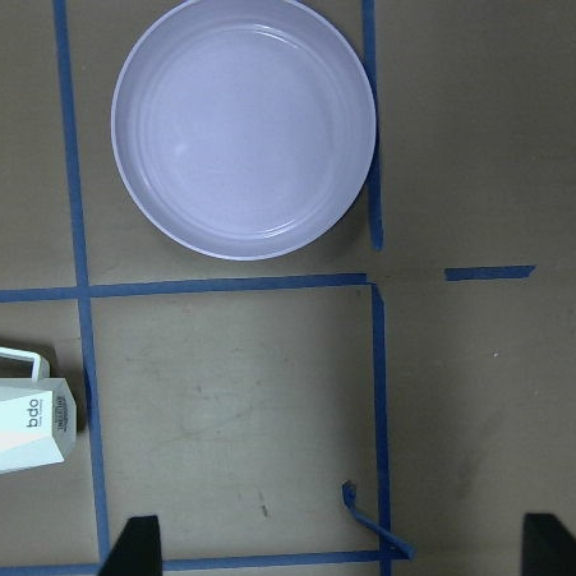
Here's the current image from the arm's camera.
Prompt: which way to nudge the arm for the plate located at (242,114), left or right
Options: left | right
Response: left

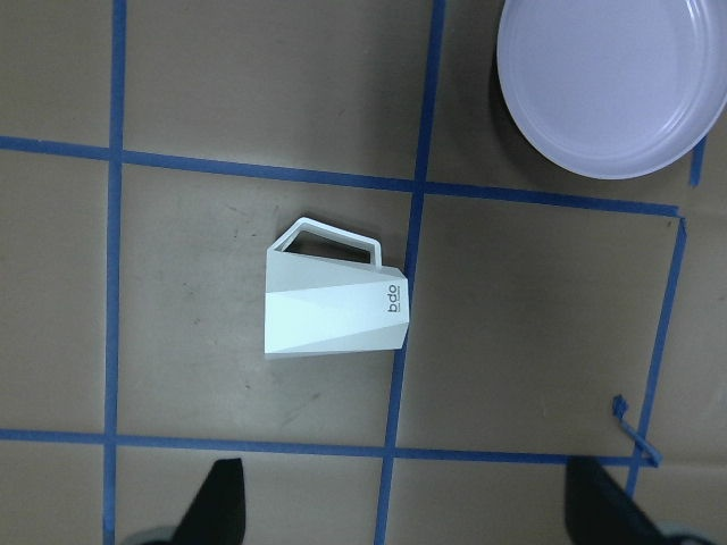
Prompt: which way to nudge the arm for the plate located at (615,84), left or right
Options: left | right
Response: right

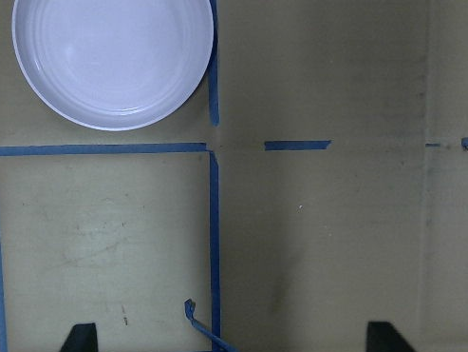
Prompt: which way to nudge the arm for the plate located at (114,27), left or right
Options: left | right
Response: left

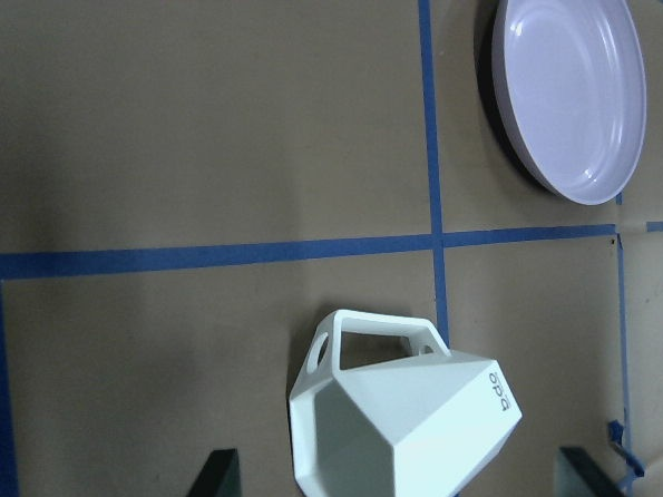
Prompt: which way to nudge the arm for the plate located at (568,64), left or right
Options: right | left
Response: right

